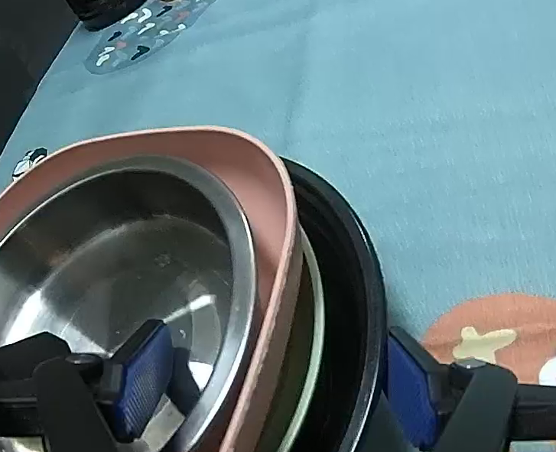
(1) Of pixel x=95, y=205 and pixel x=534, y=30, which is a longer way from the camera?
a) pixel x=534, y=30 b) pixel x=95, y=205
Solution: a
(2) Between pixel x=534, y=30 and pixel x=526, y=6, what's the distance?
Solution: 0.023 m
(3) Which of pixel x=396, y=57 and pixel x=402, y=229 is the camera farther from?
a) pixel x=402, y=229 b) pixel x=396, y=57
Solution: b
(4) Camera-to-pixel x=272, y=120 range?
a) 0.302 m b) 0.157 m
Solution: a
